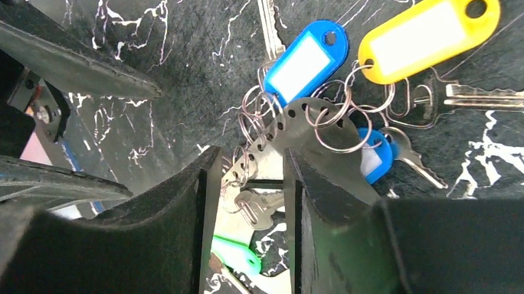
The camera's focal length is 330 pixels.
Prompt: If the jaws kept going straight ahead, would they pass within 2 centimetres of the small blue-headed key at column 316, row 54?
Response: No

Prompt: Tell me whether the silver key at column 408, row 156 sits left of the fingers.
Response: No

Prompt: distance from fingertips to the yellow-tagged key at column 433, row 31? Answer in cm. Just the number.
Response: 8.7

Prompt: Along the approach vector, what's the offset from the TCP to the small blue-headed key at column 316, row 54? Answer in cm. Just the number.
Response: 2.7

